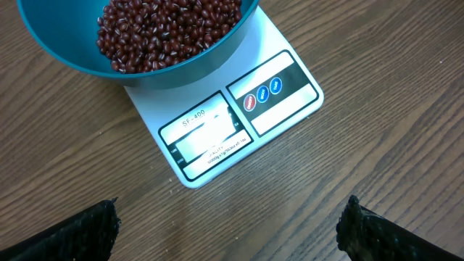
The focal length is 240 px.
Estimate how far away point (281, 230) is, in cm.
20.7
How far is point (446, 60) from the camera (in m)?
0.229
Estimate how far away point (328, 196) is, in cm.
21.0
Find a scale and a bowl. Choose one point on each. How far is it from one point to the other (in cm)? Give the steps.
Scale: at (213, 119), depth ≈ 21.2 cm
Bowl: at (60, 20), depth ≈ 17.4 cm
Difference across the image ≈ 13.3 cm
Depth difference = 21.2 - 17.4 = 3.8 cm
Distance = √(difference across the image² + depth difference²) = √(13.3² + 3.8²) = 13.8 cm
